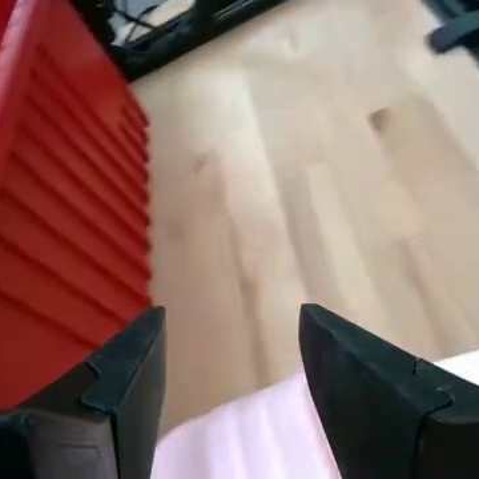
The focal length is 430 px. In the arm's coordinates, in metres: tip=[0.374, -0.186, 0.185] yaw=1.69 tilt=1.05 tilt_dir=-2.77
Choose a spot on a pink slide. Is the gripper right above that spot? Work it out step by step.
Pink slide: pixel (258, 439)
Spot straight below the gripper: (344, 458)
Error right in the picture: about -0.037 m
Error up in the picture: about 0.004 m
Picture right, in the arm's axes = (cos(yaw), sin(yaw)) = (cos(1.69), sin(1.69)) = (-0.119, 0.993)
Picture up, in the arm's axes = (-sin(yaw), cos(yaw)) = (-0.993, -0.119)
Move = error right * picture right + error up * picture up = -0.037 * (-0.119, 0.993) + 0.004 * (-0.993, -0.119) = (0.000, -0.037) m
New position = tip + move = (0.374, -0.186) + (0.000, -0.037) = (0.374, -0.223) m
Distance to move = sqrt(0.000^2 + (-0.037)^2) = 0.037 m
Lined up (within 0.02 m)? 0.037 >= 0.02, so no
